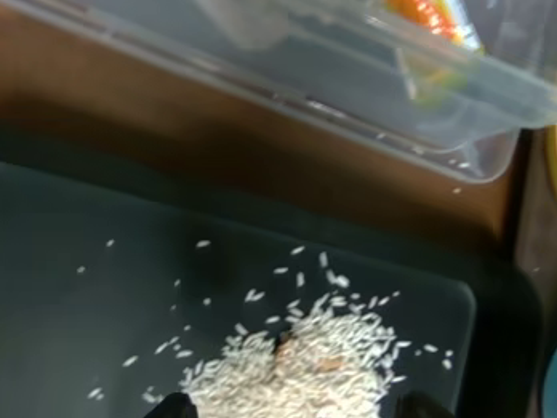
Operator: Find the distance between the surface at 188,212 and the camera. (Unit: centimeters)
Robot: 24.0 cm
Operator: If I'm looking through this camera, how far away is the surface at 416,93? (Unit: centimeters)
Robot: 21.4 cm
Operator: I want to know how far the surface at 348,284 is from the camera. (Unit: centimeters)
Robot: 25.1 cm
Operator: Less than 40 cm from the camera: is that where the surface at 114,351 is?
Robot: yes
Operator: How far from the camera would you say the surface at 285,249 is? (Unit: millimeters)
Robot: 247 mm
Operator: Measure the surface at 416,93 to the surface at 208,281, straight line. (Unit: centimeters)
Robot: 12.2 cm
